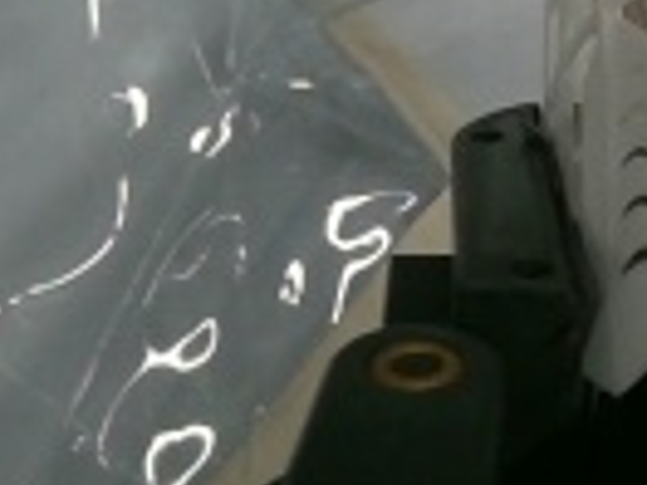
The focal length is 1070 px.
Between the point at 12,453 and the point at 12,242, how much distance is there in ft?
0.158

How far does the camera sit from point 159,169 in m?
0.262

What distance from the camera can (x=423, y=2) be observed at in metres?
0.264

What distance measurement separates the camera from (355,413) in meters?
0.070

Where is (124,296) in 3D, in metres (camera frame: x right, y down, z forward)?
(-0.045, 0.012, 0.257)

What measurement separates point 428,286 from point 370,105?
0.170 m

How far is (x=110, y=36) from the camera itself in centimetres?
26.6

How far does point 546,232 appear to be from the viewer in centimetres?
8.9

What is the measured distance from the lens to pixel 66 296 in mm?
258

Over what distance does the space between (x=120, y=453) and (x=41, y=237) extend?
0.054 m

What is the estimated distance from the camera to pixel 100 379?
253mm

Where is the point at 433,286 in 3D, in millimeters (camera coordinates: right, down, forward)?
(10, 4, 94)

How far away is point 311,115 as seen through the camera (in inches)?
10.25

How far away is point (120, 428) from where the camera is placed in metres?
0.249

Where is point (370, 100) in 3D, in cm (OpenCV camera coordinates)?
(1.2, -3.5, 25.9)
